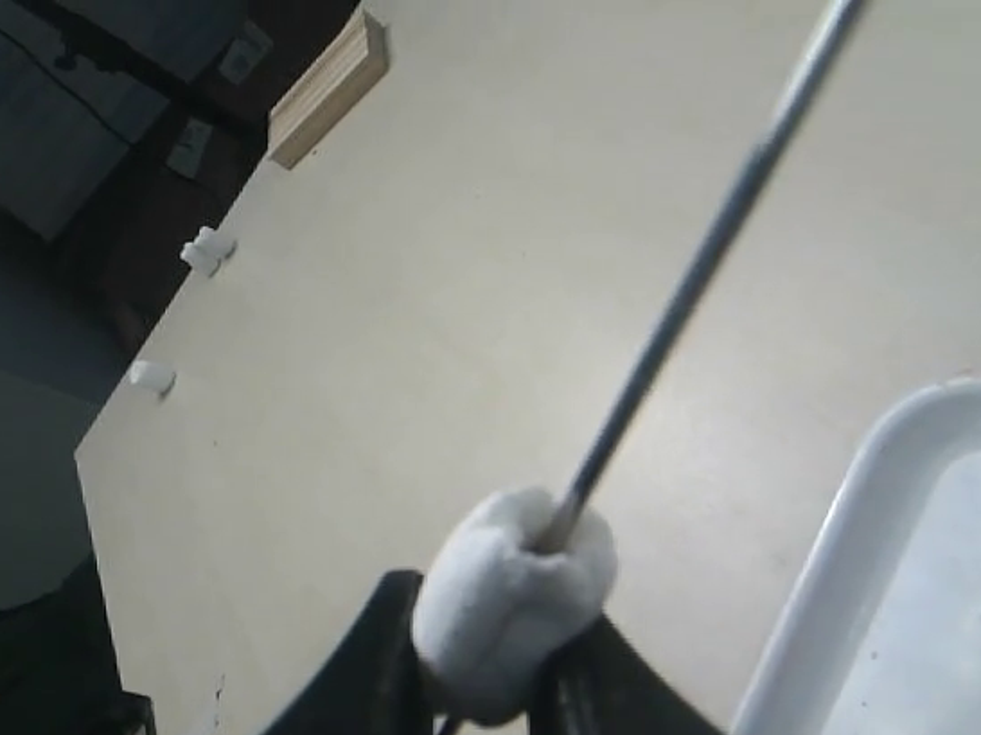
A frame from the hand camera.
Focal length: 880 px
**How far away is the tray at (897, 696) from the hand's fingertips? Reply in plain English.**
0.151 m from the fingertips.

